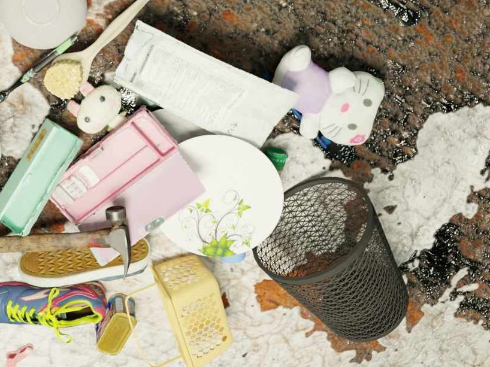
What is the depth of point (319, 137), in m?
0.950
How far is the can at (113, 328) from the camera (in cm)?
104.0
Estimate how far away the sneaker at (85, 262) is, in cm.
97.8
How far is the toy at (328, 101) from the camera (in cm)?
91.4
